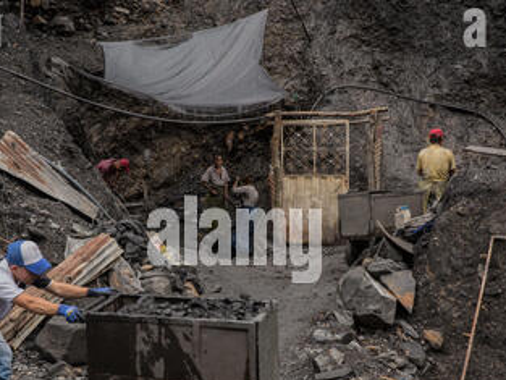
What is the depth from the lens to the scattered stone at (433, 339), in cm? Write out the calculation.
Edge pixels: (423, 338), (444, 338)
Physical span across the line of sight ≈ 25.6 cm
Apparent span = 444 − 423 = 21 px
Focal length ≈ 710 px
Depth = focal length × physical span ÷ apparent span = 710 × 25.6 ÷ 21 = 865.5 cm
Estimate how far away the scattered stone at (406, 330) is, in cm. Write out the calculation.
Edge pixels: (396, 320), (419, 337)
Physical span across the line of sight ≈ 35.4 cm
Apparent span = √((419 − 396)² + (337 − 320)²) = 29 px
Depth = focal length × physical span ÷ apparent span = 710 × 35.4 ÷ 29 = 866.7 cm
